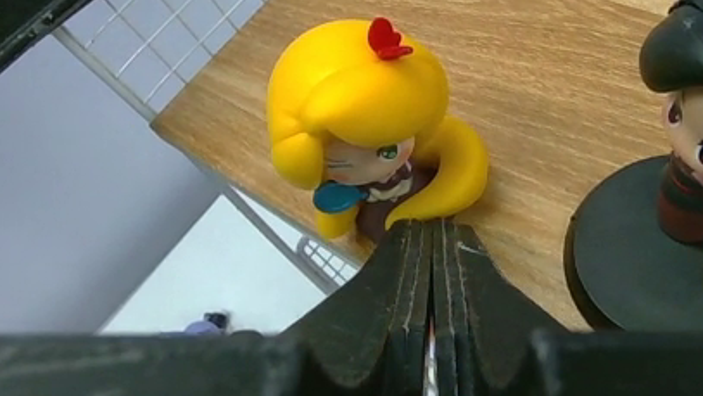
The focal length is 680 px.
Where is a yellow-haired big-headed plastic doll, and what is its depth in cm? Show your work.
Location: (363, 134)
Opposite edges: (283, 175), (447, 87)
Apparent span = √((447 - 283)² + (175 - 87)²) = 186 px
True span ≈ 3.6 cm
Distance from the camera = focal length · true span / apparent span = 680 · 3.6 / 186 = 13.2 cm
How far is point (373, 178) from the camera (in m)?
0.14
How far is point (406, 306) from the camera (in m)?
0.10
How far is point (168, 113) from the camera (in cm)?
21.0
